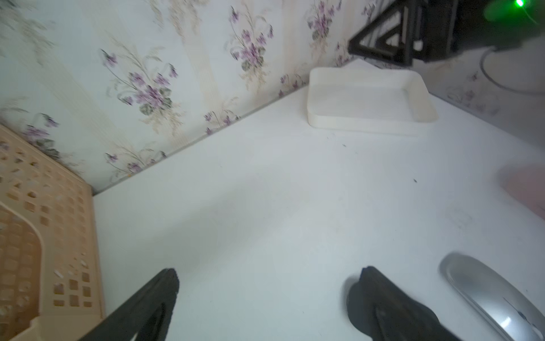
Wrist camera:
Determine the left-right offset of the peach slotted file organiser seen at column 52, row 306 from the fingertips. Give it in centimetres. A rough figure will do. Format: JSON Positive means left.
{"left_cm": 25}
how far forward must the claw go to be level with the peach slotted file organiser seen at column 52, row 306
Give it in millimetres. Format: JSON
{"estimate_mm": 65}
